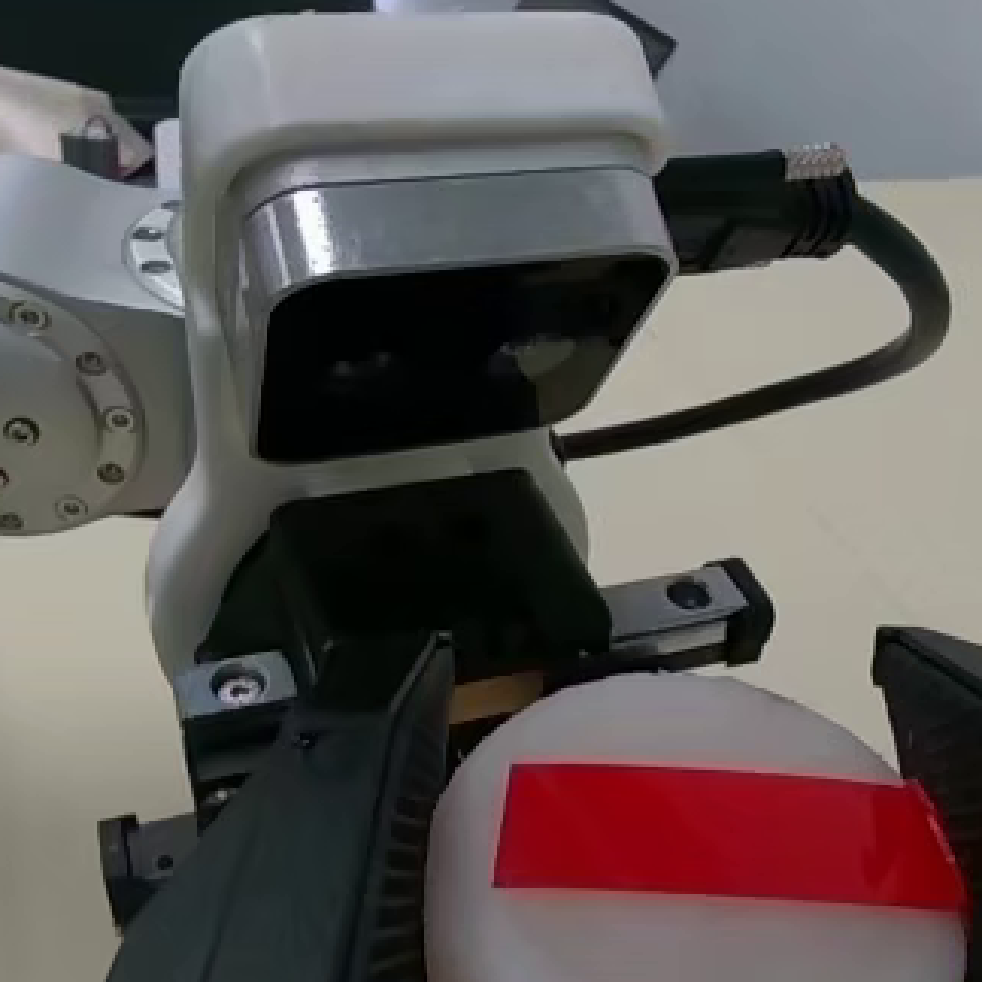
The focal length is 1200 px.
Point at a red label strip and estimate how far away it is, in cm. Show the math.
Position in the image: (583, 825)
Edges: (503, 822), (945, 846)
Apparent span = sqrt((945 - 503)^2 + (846 - 822)^2) = 443 px
Physical span: about 3.0 cm
Distance from the camera = focal length * physical span / apparent span = 1200 * 3.0 / 443 = 8.1 cm
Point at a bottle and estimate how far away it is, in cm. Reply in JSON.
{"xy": [698, 901], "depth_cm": 7.7}
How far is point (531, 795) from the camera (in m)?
0.082
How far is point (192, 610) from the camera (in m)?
0.167
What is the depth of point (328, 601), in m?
0.146
